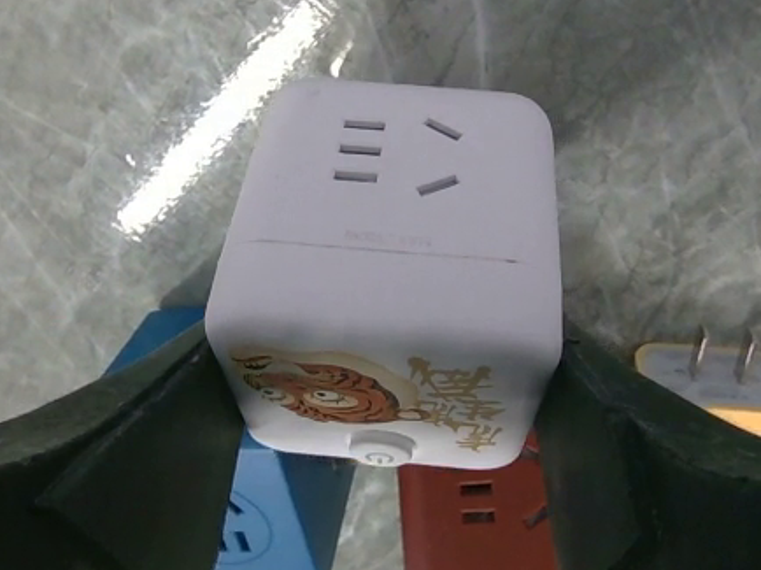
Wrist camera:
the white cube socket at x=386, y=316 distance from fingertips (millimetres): 41
